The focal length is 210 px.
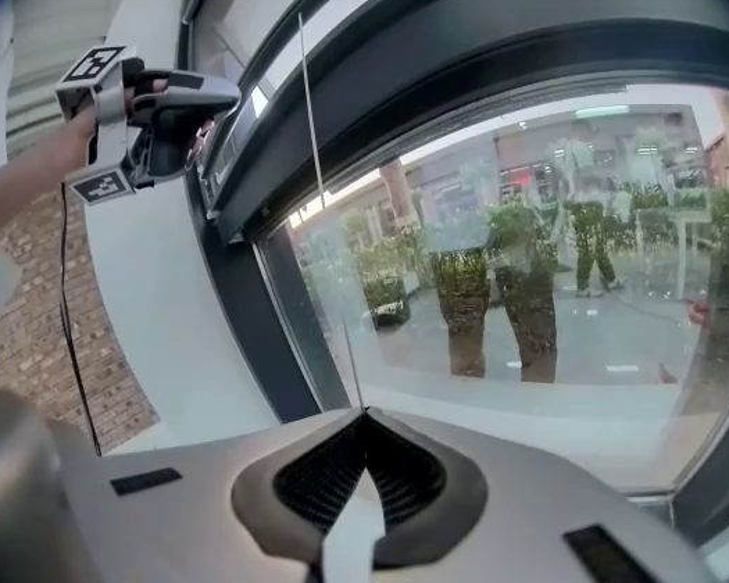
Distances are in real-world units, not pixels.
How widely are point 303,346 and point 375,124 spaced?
518 millimetres

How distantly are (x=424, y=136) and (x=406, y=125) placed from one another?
3.1 centimetres

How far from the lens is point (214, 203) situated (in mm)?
344

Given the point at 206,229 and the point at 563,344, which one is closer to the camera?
the point at 563,344

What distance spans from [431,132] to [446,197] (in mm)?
88

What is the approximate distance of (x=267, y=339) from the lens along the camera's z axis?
494mm

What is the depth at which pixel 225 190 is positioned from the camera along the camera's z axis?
0.313 metres

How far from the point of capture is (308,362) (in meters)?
0.558

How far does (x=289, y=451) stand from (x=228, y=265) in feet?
1.620

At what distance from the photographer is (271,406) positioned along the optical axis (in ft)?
1.598

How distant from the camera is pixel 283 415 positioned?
501mm

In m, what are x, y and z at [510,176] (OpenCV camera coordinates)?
(0.167, -0.135, 0.198)

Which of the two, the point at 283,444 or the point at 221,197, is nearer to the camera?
the point at 283,444

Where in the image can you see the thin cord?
(322, 197)

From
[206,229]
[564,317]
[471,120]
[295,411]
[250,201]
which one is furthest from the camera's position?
[295,411]

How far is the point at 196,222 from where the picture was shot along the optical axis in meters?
0.395

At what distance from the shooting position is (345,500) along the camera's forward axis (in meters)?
0.074

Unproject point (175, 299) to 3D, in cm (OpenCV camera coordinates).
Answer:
(-42.5, 1.1, 38.2)
